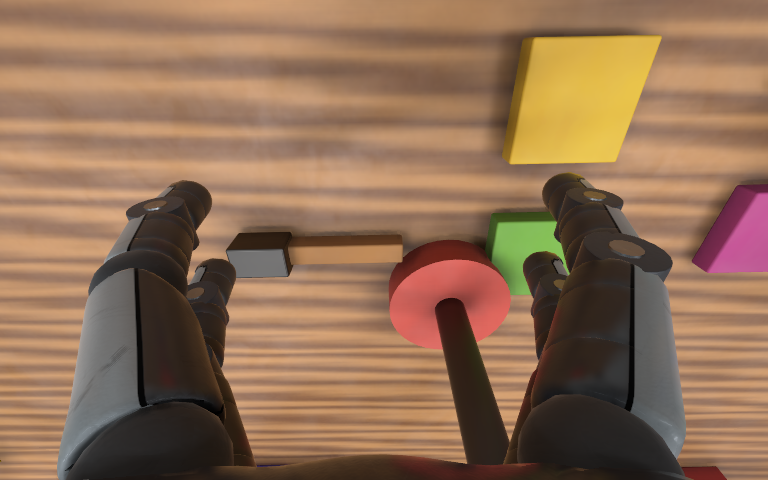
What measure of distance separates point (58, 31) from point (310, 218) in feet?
0.613

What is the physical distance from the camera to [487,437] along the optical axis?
0.171 meters

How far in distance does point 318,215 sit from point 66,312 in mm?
277

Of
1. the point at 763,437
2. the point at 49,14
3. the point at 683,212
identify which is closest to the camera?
the point at 49,14

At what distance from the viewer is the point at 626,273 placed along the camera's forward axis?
0.065 metres

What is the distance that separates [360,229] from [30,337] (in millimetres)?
366

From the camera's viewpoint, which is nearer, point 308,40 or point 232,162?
point 308,40

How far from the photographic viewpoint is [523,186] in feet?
0.810

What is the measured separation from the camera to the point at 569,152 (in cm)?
21.5

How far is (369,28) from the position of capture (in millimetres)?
192

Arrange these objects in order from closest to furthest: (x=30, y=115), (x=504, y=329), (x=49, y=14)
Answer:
(x=49, y=14) → (x=30, y=115) → (x=504, y=329)

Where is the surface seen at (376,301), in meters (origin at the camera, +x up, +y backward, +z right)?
(-0.060, -0.307, -0.007)

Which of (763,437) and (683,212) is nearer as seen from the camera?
(683,212)

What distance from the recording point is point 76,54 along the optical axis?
19.7cm

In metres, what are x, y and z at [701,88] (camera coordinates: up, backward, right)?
(0.102, -0.212, 0.213)

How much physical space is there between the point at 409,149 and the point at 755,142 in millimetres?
254

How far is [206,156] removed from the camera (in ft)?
0.757

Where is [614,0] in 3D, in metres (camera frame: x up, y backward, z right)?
(0.142, -0.187, 0.136)

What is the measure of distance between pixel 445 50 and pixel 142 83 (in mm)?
197

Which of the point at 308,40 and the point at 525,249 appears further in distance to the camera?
the point at 525,249

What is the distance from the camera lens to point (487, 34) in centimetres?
19.4

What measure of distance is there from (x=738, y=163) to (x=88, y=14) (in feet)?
1.487

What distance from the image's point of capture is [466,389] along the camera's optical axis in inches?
7.73
